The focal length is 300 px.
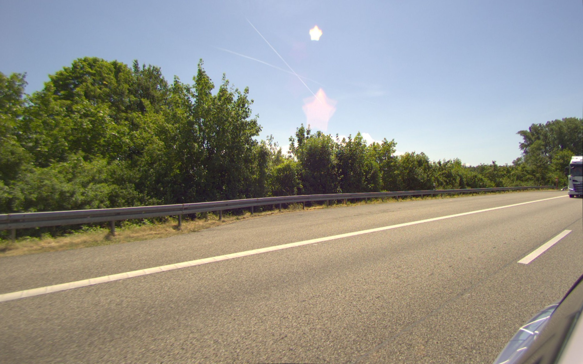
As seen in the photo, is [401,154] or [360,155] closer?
[360,155]

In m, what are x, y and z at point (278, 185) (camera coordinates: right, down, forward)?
(-0.54, 0.41, 18.33)

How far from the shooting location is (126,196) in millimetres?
10886

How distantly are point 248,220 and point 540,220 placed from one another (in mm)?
10727

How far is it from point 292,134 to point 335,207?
31.1 feet

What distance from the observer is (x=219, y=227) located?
9.25 m

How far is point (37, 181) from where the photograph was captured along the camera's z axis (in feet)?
29.8

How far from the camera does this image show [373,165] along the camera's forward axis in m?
26.2

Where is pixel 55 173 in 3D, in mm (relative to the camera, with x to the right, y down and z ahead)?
(-7527, -153, 9764)

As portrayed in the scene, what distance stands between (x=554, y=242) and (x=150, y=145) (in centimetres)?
1550

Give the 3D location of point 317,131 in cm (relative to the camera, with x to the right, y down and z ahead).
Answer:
(262, -393, 2630)

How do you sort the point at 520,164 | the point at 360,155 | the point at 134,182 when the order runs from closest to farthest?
the point at 134,182, the point at 360,155, the point at 520,164

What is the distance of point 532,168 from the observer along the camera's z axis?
58.0 m

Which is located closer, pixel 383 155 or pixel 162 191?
pixel 162 191

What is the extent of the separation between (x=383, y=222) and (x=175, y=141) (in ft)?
31.6

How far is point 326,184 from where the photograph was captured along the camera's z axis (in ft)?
69.0

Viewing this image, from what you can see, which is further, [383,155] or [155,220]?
[383,155]

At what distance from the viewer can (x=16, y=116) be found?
11622 mm

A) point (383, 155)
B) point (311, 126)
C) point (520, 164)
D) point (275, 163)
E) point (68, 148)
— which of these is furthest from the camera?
point (520, 164)

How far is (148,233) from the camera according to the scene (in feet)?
27.2

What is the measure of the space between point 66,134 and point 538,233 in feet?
59.7

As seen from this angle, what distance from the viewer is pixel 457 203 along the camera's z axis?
18361mm

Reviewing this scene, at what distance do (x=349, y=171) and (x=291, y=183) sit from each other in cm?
564
